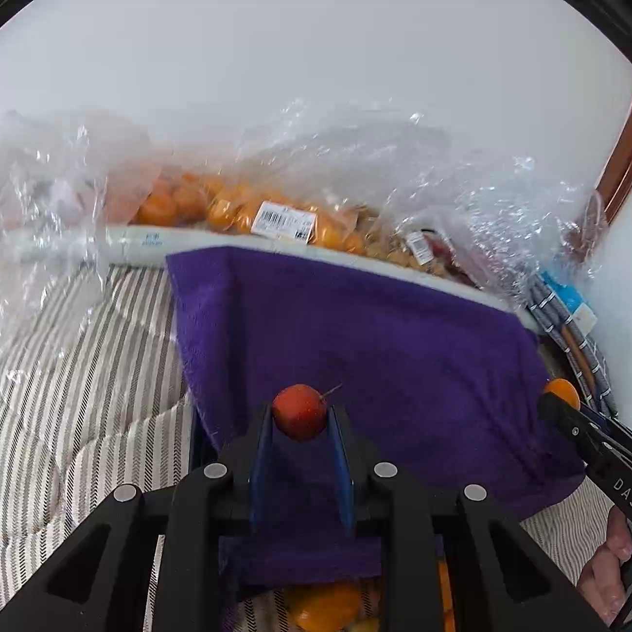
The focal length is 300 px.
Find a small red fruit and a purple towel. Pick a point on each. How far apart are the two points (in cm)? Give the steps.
Small red fruit: at (300, 411), depth ≈ 11.5 cm
Purple towel: at (352, 341), depth ≈ 22.6 cm
Difference across the image ≈ 4.8 cm
Depth difference = 22.6 − 11.5 = 11.1 cm
Total distance = √(difference across the image² + depth difference²) = √(4.8² + 11.1²) = 12.1 cm
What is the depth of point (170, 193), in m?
0.258
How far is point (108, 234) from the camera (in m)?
0.190
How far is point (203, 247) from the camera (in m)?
0.207
